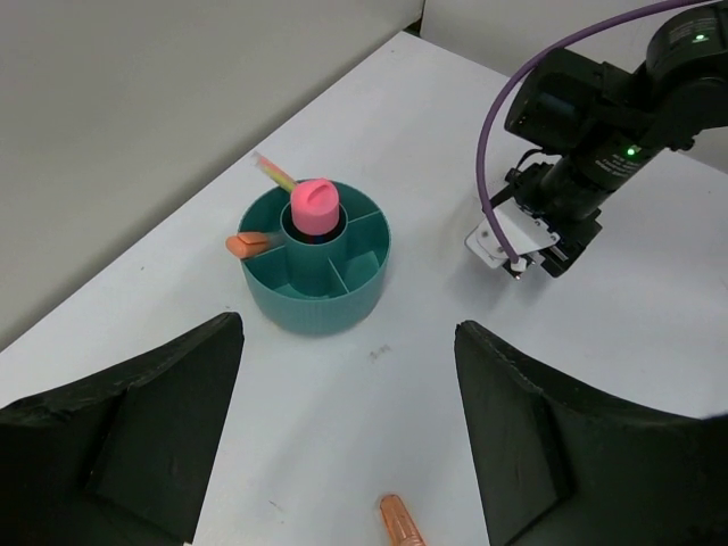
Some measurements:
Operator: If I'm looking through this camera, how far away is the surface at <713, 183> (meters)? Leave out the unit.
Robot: 0.657
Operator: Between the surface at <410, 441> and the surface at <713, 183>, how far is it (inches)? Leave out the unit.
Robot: 23.8
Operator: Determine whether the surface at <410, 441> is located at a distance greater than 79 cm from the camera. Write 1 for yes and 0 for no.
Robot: 0
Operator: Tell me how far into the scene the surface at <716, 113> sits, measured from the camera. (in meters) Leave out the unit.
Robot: 0.294
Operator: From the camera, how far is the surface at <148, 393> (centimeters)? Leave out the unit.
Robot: 8.8
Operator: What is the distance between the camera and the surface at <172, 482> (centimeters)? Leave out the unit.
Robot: 9.9
